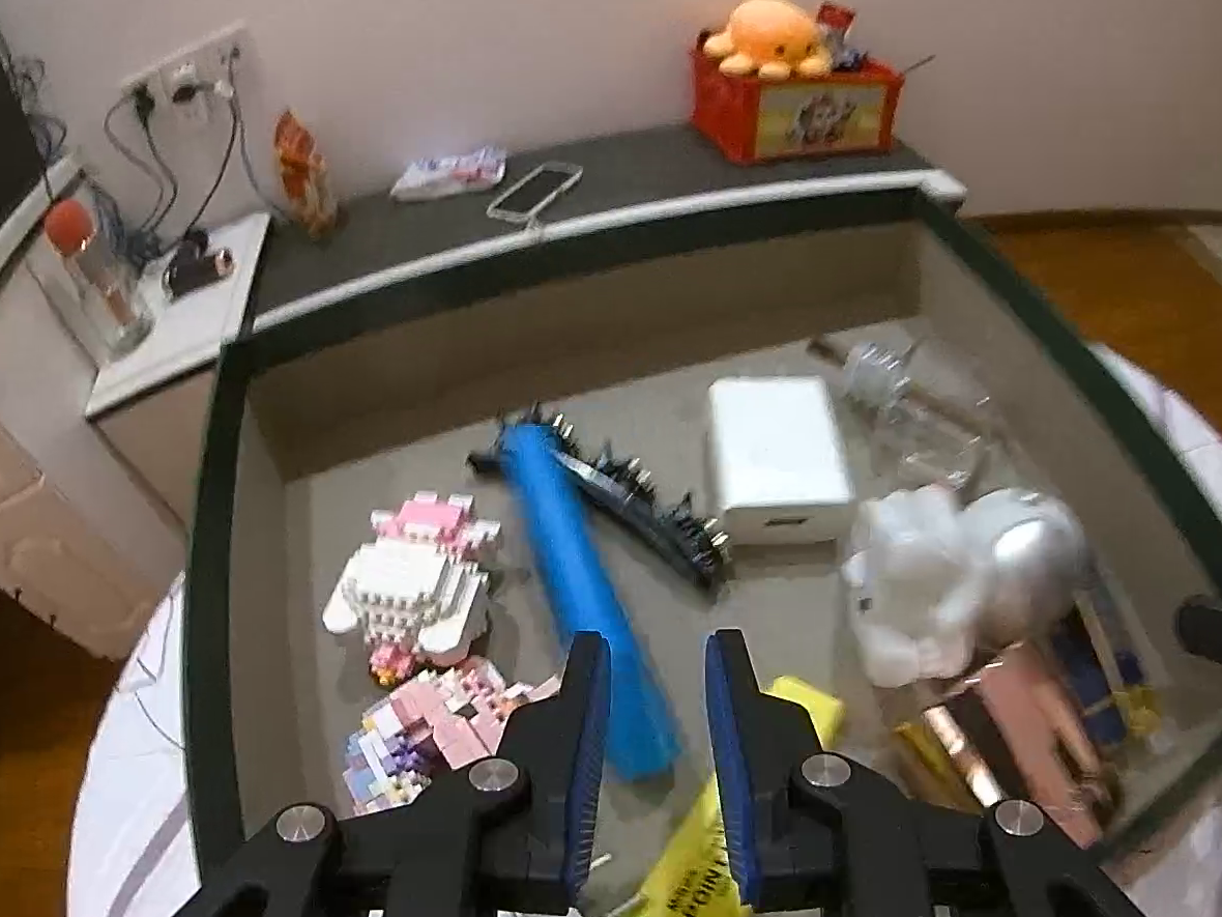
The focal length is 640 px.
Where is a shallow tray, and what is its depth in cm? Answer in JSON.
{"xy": [209, 634], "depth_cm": 13.3}
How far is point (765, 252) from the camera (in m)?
0.23
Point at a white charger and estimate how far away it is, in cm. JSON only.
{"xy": [775, 458], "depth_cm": 18.7}
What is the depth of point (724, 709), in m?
0.10
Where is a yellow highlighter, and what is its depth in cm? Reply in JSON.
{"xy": [707, 893], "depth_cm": 12.6}
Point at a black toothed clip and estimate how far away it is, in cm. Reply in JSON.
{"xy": [656, 510], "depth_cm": 19.2}
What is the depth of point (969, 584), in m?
0.14
